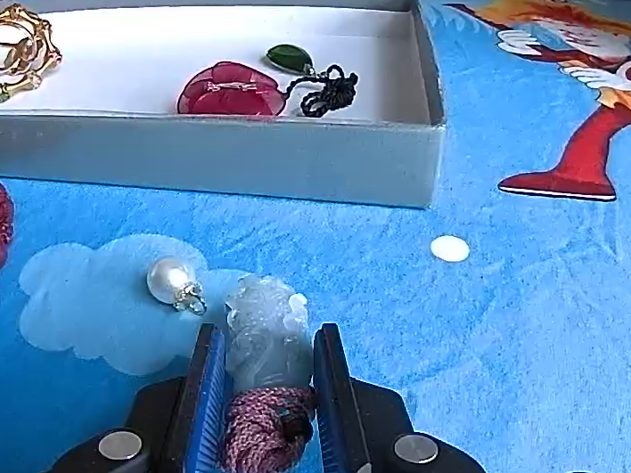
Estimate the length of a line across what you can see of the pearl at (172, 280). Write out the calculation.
True span ≈ 1.7 cm
Opposite edges: (148, 270), (202, 294)
Span in pixels = sqrt((202 - 148)^2 + (294 - 270)^2) = 59 px
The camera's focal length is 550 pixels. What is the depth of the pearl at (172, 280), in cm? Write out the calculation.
Depth = focal length * true span / span in pixels = 550 * 1.7 / 59 = 15.8 cm
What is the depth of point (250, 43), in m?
0.311
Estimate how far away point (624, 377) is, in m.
0.125
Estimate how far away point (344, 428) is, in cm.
7.9
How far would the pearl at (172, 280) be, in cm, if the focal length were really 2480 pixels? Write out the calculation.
Depth = focal length * true span / span in pixels = 2480 * 1.7 / 59 = 71.5 cm
